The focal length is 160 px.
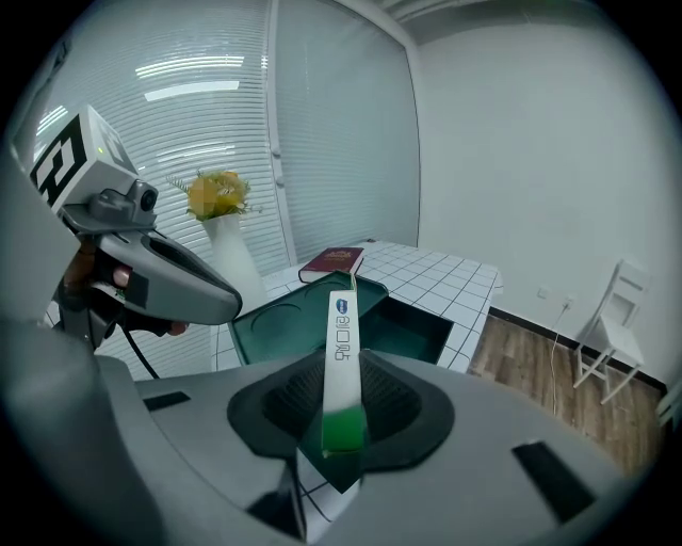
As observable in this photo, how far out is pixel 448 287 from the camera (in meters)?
0.392

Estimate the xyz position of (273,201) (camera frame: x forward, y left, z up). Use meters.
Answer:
(0.551, 0.260, 0.269)

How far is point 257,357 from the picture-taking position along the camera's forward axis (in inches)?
6.73

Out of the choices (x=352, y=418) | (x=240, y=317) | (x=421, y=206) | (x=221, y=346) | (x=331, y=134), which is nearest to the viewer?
(x=352, y=418)

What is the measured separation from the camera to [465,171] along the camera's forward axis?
3.040 feet

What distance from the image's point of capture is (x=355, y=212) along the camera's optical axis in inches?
32.06

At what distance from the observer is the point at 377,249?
742 millimetres

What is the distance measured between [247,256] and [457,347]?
0.441 m

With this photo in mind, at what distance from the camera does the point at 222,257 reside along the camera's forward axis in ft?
0.898

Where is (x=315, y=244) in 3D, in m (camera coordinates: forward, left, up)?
(0.724, 0.120, 0.126)

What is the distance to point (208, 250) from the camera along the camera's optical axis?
17.96 inches

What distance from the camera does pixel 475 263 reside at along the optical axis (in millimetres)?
501

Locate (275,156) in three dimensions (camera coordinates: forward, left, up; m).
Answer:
(0.481, 0.240, 0.417)

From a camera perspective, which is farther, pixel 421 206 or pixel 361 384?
pixel 421 206

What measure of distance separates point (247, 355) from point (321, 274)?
0.310m

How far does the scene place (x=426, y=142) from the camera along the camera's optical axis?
3.218ft

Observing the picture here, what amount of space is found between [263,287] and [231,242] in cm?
12.9

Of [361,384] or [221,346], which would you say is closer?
[361,384]

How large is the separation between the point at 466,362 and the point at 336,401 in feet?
0.772

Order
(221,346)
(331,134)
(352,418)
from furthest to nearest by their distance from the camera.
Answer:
(331,134) > (221,346) > (352,418)

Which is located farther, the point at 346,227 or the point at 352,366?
the point at 346,227

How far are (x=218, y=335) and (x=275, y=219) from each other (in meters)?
0.446

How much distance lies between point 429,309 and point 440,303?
0.041 meters
